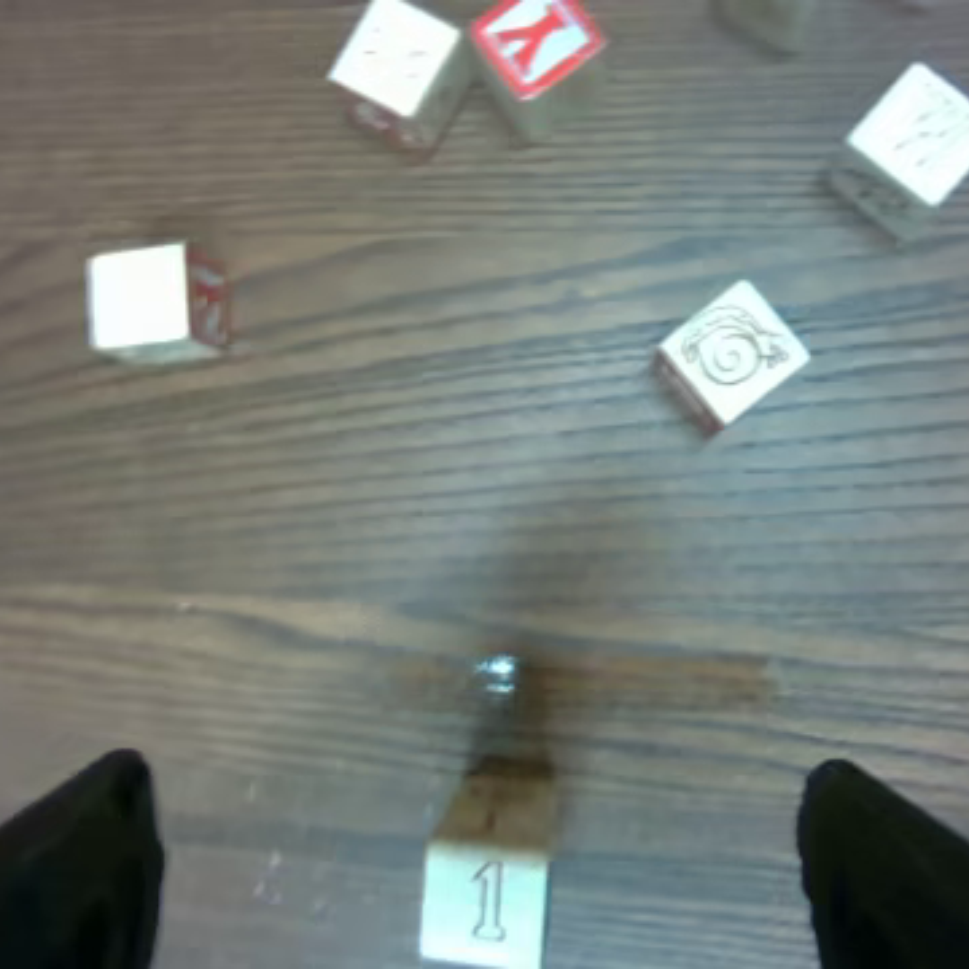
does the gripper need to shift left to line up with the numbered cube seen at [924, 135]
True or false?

False

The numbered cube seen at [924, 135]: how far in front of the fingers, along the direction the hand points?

180 mm

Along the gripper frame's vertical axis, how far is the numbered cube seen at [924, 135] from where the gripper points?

Up by 59 mm

